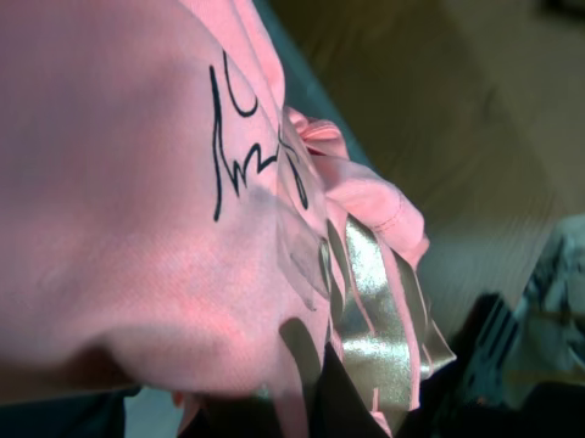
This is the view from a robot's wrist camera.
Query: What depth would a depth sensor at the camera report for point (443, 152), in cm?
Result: 61.6 cm
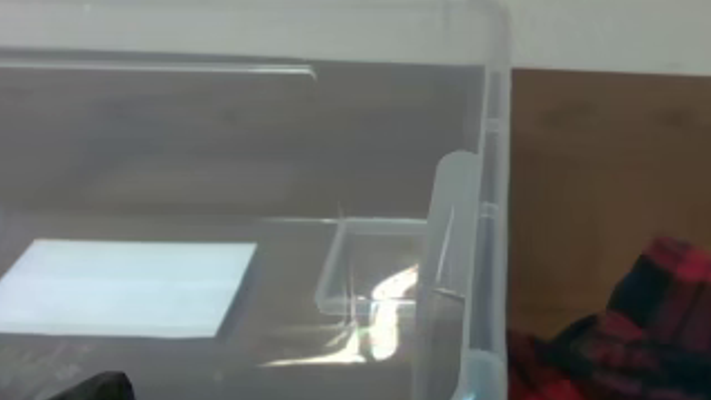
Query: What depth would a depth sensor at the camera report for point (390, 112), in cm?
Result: 36.5 cm
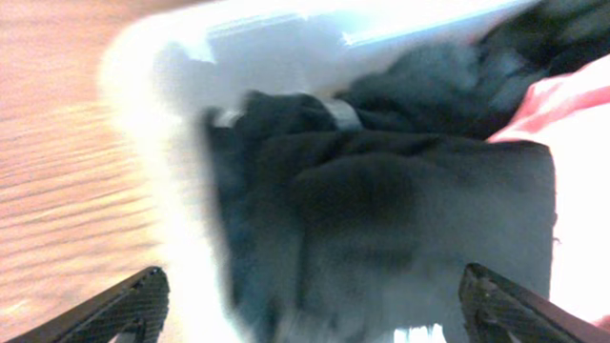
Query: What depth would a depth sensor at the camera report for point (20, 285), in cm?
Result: 22.7 cm
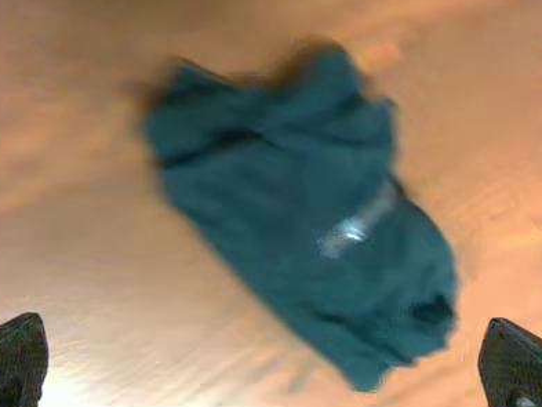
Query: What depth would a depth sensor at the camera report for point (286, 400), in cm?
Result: 29.7 cm
